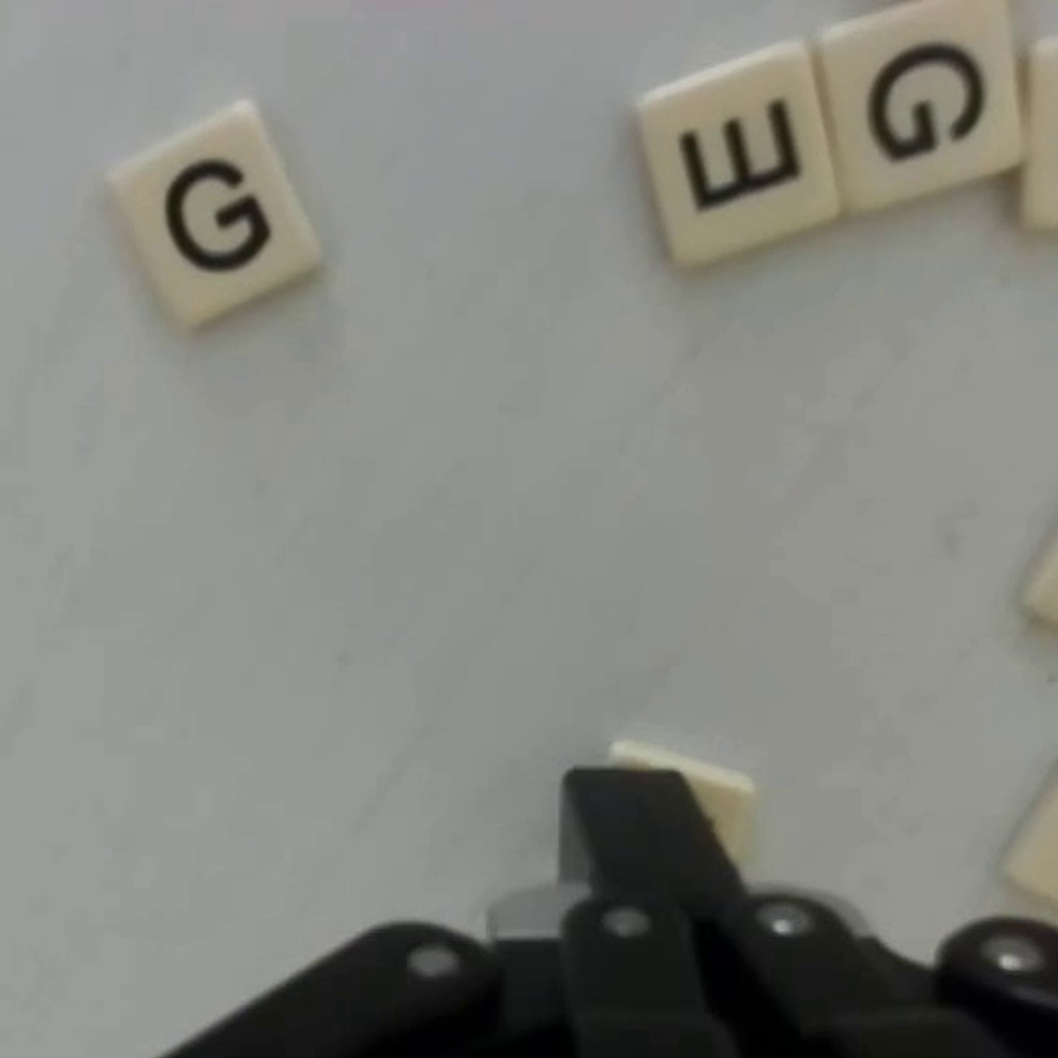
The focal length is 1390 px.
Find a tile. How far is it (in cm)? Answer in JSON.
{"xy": [203, 192], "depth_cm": 15.3}
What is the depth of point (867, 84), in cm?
14.4
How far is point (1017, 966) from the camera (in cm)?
11.8
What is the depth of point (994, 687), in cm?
17.0
